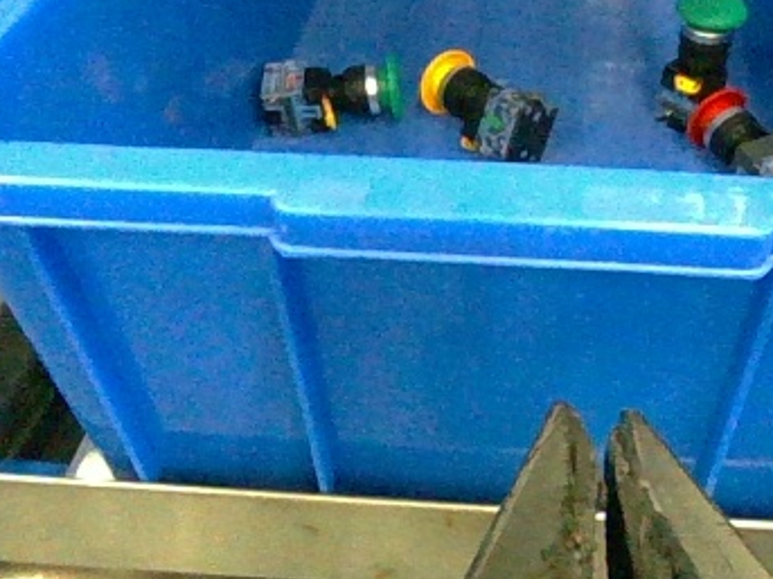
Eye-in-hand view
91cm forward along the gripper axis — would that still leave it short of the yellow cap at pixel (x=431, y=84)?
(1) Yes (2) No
(2)
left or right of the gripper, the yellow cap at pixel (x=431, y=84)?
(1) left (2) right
(1)
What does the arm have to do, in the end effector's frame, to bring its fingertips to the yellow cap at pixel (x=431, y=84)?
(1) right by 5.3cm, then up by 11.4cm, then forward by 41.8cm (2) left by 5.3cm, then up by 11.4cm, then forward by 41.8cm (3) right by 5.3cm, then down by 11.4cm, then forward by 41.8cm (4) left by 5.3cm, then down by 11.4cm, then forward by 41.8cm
(4)
